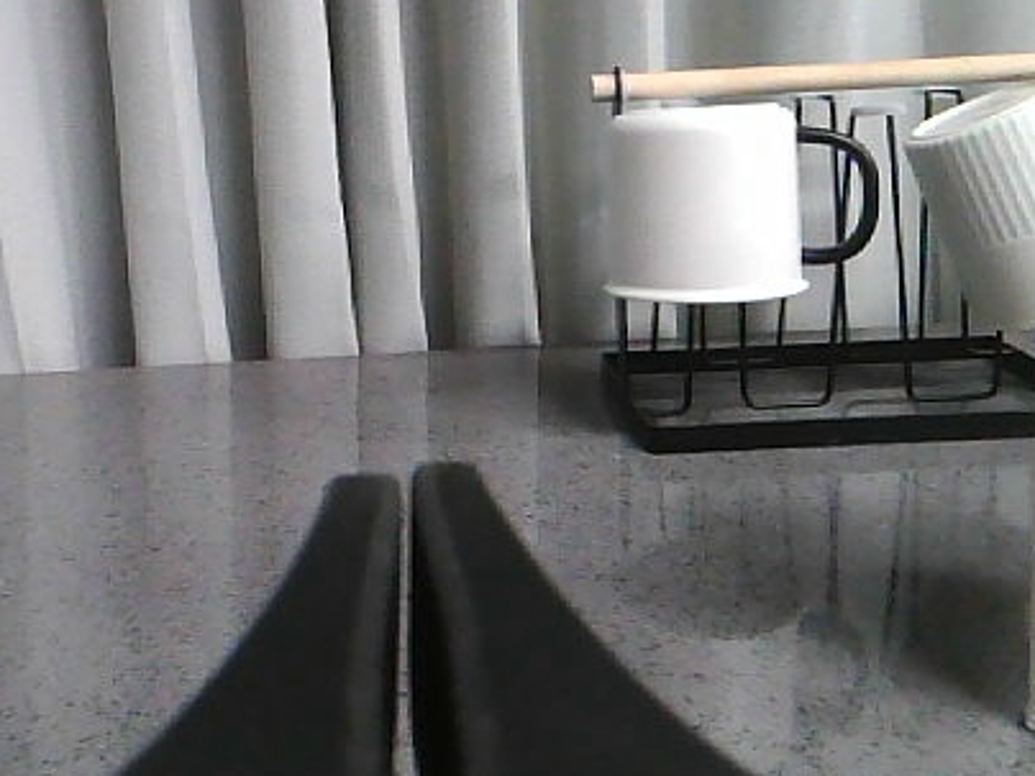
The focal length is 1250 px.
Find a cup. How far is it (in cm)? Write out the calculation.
Location: (703, 177)
Endpoints: (742, 106), (742, 300)
Size in pixels = 300 - 106 = 194 px
Real size ~ 8.8 cm
Distance = focal length * real size / size in pixels = 1250 * 8.8 / 194 = 56.7 cm
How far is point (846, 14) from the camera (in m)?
0.775
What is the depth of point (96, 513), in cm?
55.9
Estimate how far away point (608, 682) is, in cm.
7.9
